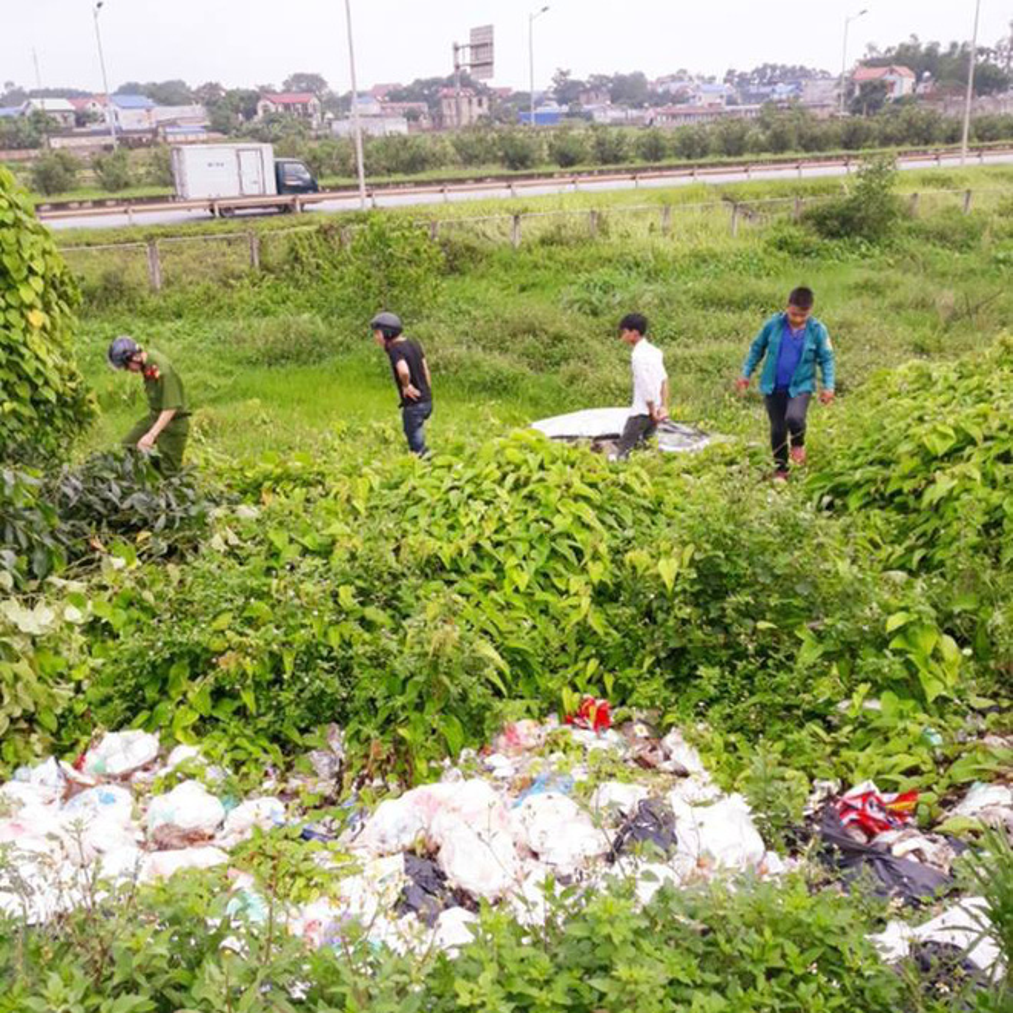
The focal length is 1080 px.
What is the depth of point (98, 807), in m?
4.297
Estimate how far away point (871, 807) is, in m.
4.047
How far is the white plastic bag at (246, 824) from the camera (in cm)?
422.7
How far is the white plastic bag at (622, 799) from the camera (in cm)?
418.0
